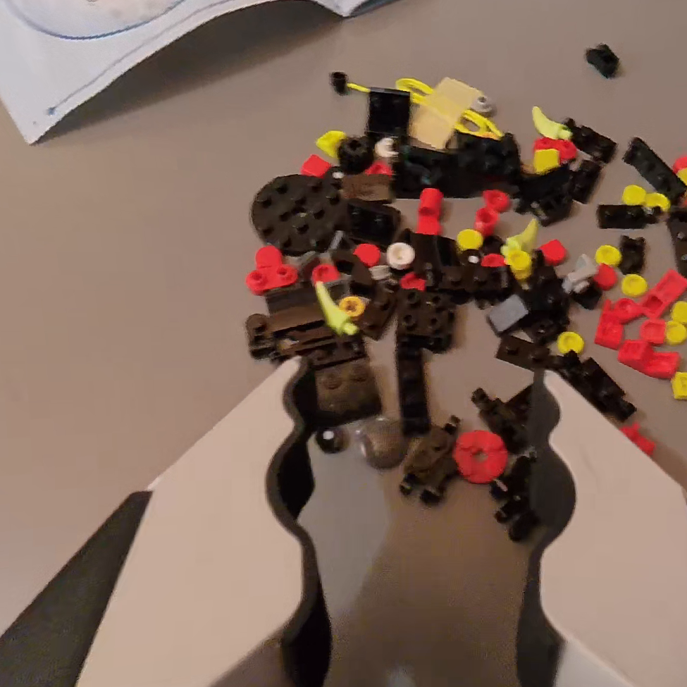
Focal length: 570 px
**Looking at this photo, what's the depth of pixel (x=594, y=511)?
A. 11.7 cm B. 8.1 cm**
B. 8.1 cm

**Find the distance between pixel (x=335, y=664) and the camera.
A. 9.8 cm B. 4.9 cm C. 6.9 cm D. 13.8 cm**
D. 13.8 cm

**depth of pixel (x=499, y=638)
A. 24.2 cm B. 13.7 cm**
B. 13.7 cm

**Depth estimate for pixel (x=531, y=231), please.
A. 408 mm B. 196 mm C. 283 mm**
B. 196 mm

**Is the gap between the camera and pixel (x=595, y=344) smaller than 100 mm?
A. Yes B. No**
B. No

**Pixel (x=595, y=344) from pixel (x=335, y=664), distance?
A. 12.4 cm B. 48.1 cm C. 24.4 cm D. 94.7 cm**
A. 12.4 cm

